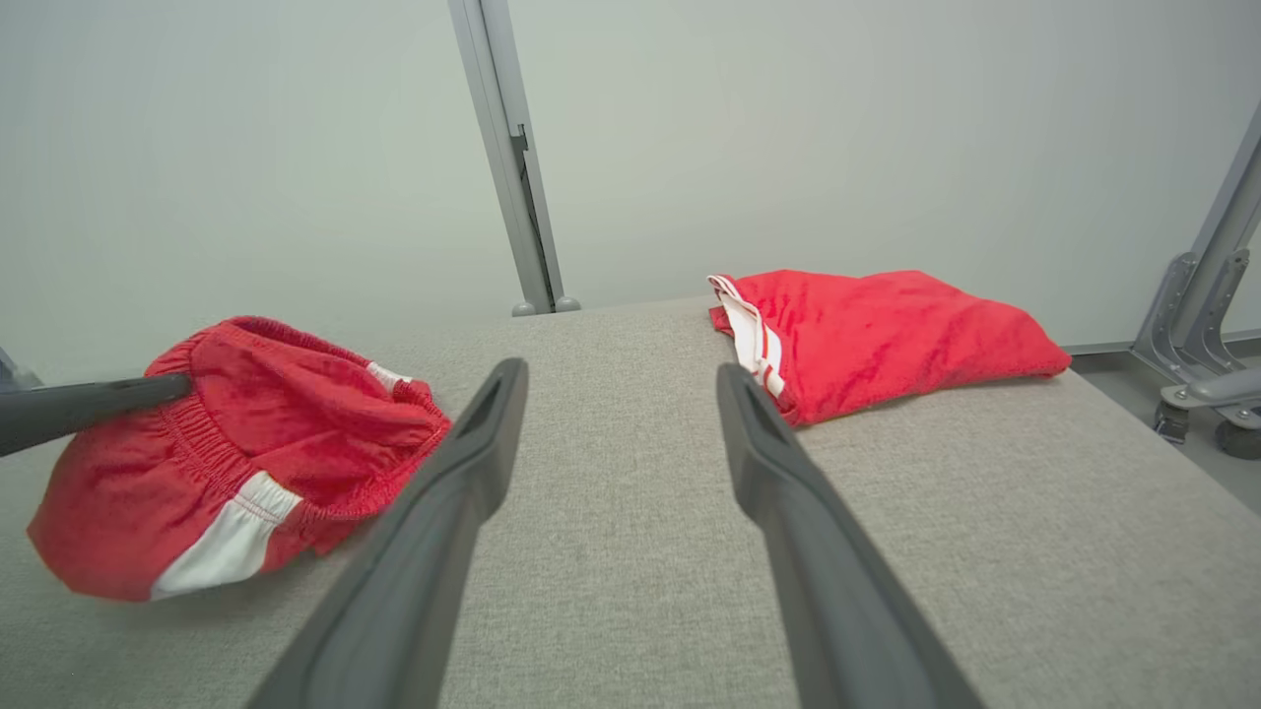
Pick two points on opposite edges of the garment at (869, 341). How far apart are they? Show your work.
Actual size ≈ 20.5 cm
Edges: (736, 351), (1042, 330)
Size in pixels = √((1042 − 736)² + (351 − 330)²) = 307 px
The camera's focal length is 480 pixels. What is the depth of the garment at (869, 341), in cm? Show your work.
Depth = focal length × actual size / size in pixels = 480 × 20.5 / 307 = 32.1 cm
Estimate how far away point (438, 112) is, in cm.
61.3
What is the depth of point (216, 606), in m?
0.22
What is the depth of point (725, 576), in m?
0.21
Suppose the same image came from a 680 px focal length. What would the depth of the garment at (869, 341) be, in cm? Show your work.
Depth = focal length × actual size / size in pixels = 680 × 20.5 / 307 = 45.4 cm
